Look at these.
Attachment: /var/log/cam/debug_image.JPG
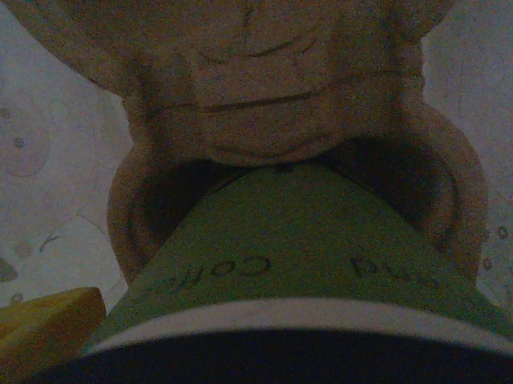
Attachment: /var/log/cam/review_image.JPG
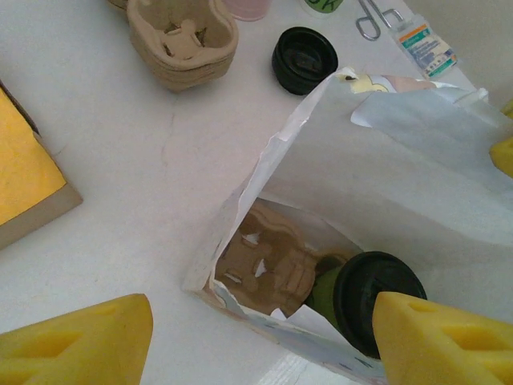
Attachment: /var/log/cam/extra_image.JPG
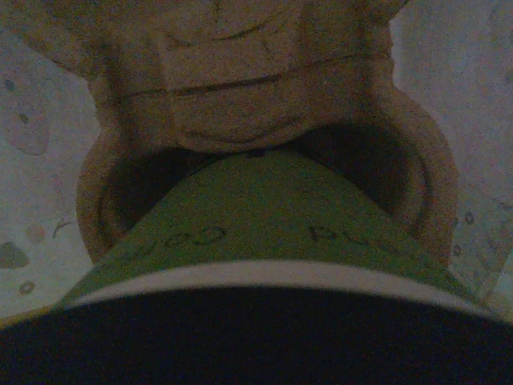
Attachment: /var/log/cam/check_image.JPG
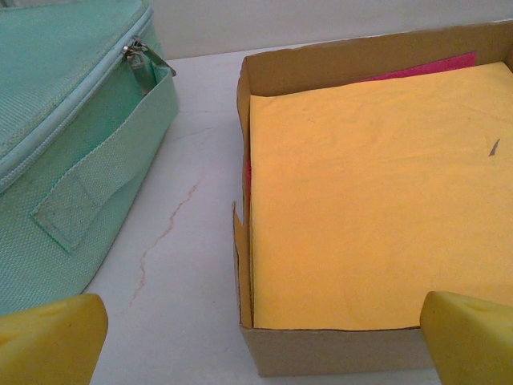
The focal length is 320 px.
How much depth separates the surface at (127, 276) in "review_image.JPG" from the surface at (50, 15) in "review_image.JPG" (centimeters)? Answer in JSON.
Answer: {"estimate_cm": 5.9}
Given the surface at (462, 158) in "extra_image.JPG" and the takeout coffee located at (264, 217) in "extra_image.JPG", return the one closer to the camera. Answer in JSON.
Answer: {"estimate": "takeout coffee located at (264, 217) in \"extra_image.JPG\""}
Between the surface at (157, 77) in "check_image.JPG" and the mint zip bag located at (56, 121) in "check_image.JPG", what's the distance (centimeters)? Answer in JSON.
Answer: {"estimate_cm": 10.0}
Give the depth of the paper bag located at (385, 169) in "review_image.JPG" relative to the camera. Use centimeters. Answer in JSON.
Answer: {"estimate_cm": 22.5}
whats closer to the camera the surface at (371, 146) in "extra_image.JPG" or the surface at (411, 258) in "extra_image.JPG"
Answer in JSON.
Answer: {"estimate": "surface at (411, 258) in \"extra_image.JPG\""}
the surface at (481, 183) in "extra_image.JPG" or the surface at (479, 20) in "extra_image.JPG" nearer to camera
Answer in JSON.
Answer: {"estimate": "surface at (479, 20) in \"extra_image.JPG\""}
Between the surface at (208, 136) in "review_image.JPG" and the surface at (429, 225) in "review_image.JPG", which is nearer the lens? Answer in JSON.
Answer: {"estimate": "surface at (429, 225) in \"review_image.JPG\""}
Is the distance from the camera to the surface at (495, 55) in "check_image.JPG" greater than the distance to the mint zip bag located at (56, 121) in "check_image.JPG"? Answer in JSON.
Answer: {"estimate": true}
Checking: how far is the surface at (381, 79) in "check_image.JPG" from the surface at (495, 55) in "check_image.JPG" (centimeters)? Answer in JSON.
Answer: {"estimate_cm": 8.6}
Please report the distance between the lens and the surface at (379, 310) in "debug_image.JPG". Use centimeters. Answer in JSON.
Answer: {"estimate_cm": 4.5}
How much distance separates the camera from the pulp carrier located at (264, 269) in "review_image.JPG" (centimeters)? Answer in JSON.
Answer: {"estimate_cm": 35.9}
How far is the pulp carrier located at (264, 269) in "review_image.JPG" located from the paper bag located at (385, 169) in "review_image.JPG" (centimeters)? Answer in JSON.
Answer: {"estimate_cm": 18.9}
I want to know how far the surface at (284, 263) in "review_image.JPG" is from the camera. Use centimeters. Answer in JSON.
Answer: {"estimate_cm": 34.2}
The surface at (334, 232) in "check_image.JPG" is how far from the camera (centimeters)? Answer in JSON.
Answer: {"estimate_cm": 16.6}
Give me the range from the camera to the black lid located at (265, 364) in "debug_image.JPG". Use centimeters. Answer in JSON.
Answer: {"estimate_cm": 4.3}
